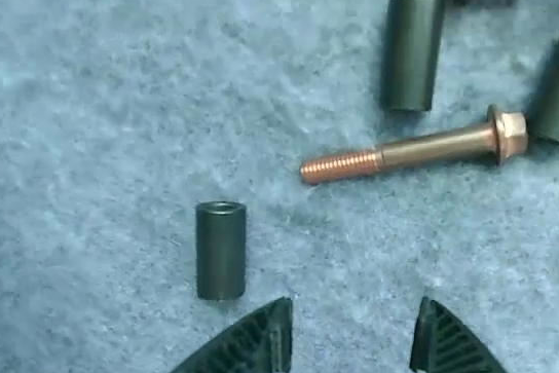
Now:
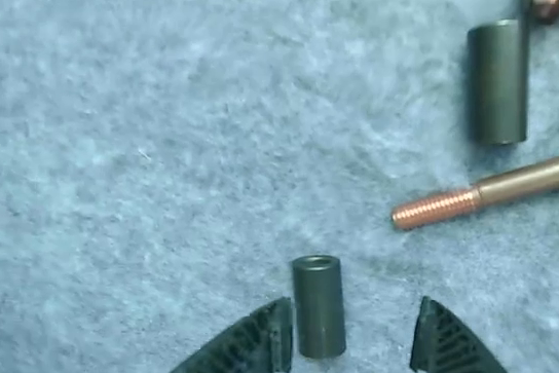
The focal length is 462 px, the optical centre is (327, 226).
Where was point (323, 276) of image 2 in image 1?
[226, 221]
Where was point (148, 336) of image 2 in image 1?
[44, 269]
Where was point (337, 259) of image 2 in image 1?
[244, 206]
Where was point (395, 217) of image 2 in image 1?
[302, 170]
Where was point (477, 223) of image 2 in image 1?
[380, 184]
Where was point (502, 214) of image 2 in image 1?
[405, 178]
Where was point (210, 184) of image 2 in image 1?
[123, 120]
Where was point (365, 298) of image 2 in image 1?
[269, 247]
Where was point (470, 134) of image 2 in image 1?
[381, 99]
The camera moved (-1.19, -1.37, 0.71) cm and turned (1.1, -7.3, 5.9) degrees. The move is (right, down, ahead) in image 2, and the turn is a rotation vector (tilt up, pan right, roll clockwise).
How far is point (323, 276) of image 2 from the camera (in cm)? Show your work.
Same point in image 1: (226, 221)
Lens distortion: small
Without the rotation = (226, 221) rotated by (-1.1, 7.3, -5.9) degrees = (287, 237)
Parallax in y = 237 - 276 = -39 px
Pixels from centre = 237 - 226 = 11 px
Depth = (focal length * move down - pixels from centre * move ahead) / parallax = (462 * (-1.37) - 11 * 0.71) / (-39) = (-632.94 - 7.81) / (-39) = -640.75 / (-39) = 16.4 cm
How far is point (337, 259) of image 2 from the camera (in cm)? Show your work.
Same point in image 1: (244, 206)
Lens distortion: small
Without the rotation = (244, 206) rotated by (-1.1, 7.3, -5.9) degrees = (303, 221)
Parallax in y = 221 - 259 = -38 px
Pixels from centre = 221 - 226 = -5 px
Depth = (focal length * move down - pixels from centre * move ahead) / parallax = (462 * (-1.37) - (-5) * 0.71) / (-38) = (-632.94 - (-3.55)) / (-38) = -629.39 / (-38) = 16.6 cm
